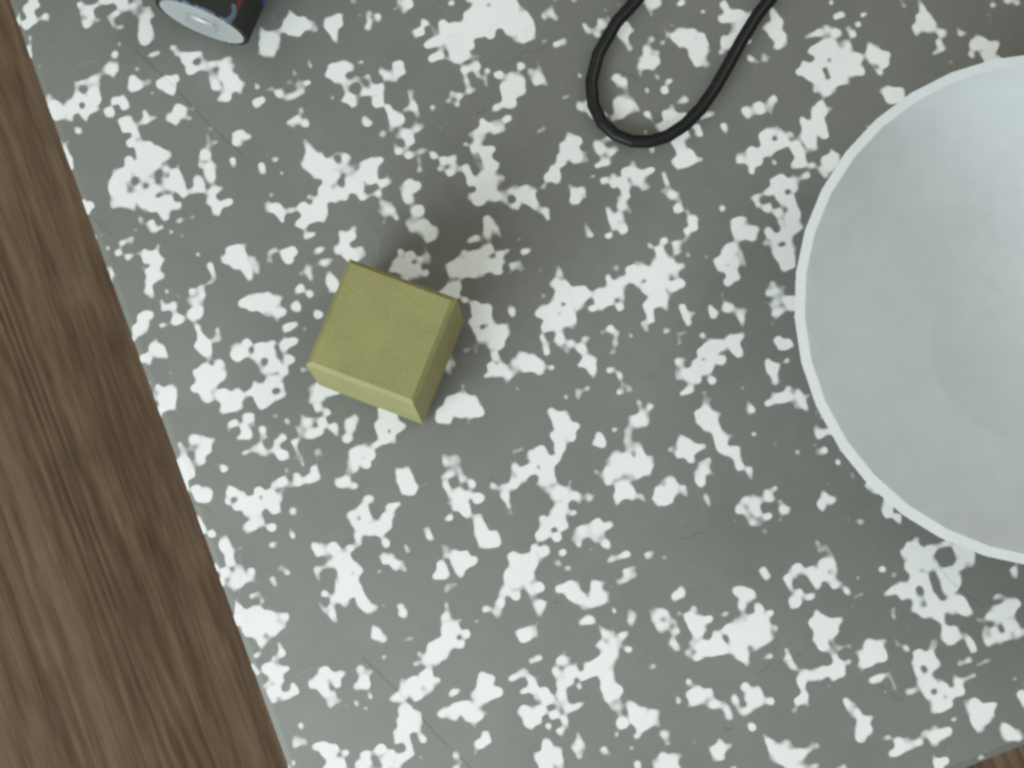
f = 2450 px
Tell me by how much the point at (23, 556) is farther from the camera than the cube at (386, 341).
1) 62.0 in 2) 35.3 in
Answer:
2
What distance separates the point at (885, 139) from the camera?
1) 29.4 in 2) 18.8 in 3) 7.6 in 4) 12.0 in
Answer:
1
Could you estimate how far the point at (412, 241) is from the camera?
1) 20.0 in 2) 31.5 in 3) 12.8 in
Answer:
2
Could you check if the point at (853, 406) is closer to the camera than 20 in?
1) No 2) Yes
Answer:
1
